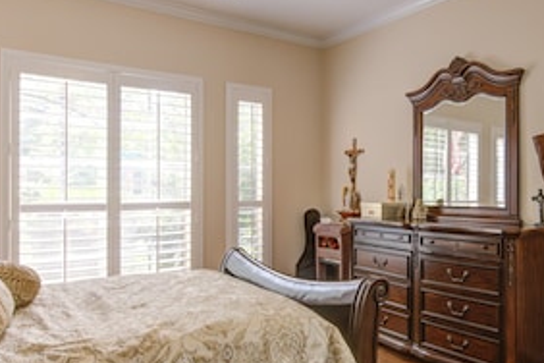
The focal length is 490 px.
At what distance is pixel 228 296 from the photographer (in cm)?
228

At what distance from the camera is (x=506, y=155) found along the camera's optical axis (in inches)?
124

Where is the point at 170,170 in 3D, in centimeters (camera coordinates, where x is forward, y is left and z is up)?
(464, 79, 9)

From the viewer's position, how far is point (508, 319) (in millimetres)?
2653

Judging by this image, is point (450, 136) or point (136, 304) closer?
point (136, 304)

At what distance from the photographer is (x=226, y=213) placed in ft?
15.9

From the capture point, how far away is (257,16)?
4.79 m

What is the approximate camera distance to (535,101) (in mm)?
2970

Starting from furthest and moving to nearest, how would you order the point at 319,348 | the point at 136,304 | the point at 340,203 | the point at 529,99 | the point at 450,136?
the point at 340,203 → the point at 450,136 → the point at 529,99 → the point at 136,304 → the point at 319,348

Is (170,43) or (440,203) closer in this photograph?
(440,203)

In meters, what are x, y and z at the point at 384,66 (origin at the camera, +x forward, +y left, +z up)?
(4.43, -1.06, 1.06)

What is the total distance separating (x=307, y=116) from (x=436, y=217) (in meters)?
2.09

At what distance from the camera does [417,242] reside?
3.34 meters

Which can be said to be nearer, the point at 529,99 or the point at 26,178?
the point at 529,99

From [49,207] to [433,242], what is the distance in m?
2.89

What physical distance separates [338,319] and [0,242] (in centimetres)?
290

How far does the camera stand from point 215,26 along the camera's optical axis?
4856 millimetres

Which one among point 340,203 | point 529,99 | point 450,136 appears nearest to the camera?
point 529,99

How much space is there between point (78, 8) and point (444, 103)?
2.97 m

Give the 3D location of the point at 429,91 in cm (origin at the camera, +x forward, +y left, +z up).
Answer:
(383, -129, 74)

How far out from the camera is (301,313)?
6.72 feet

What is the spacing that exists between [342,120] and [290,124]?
54 cm

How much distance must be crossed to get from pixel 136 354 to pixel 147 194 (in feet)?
9.39
